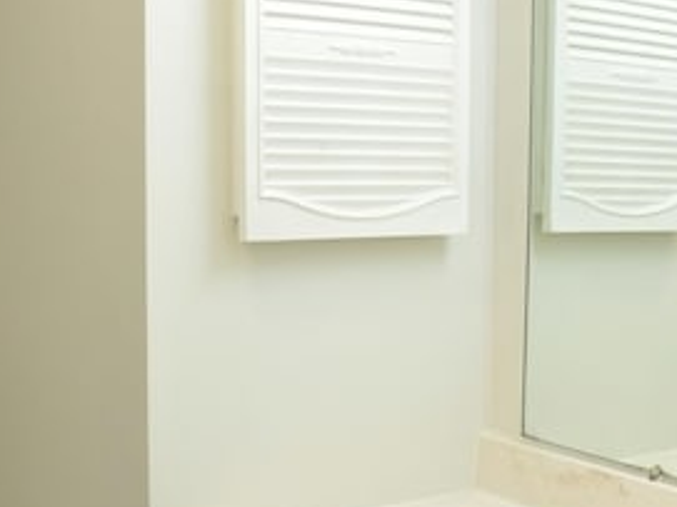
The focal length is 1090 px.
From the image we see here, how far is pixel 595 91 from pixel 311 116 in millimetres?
505

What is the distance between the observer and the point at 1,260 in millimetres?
2156

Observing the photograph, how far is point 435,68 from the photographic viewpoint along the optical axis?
1785 mm

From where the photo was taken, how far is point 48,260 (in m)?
1.92

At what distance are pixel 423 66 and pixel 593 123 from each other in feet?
1.01

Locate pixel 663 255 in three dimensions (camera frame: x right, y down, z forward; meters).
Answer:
(0.52, 0.01, 1.78)

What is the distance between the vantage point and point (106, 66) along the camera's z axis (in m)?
1.67

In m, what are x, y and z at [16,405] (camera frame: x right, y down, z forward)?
(-0.63, 0.30, 2.11)

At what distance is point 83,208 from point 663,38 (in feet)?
3.15

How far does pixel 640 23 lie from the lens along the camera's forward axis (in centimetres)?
179

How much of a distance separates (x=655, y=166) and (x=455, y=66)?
1.18 feet

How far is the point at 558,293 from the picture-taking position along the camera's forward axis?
6.17ft

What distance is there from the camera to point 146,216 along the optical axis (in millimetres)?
1561

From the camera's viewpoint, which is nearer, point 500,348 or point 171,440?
point 171,440

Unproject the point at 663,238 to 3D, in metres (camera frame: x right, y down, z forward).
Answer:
(0.52, -0.02, 1.78)

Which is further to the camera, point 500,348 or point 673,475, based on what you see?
point 500,348

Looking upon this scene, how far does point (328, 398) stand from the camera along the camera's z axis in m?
1.76

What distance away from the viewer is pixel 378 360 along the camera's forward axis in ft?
5.96

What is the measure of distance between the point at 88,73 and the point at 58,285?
38cm

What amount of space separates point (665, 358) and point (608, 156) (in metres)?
0.35
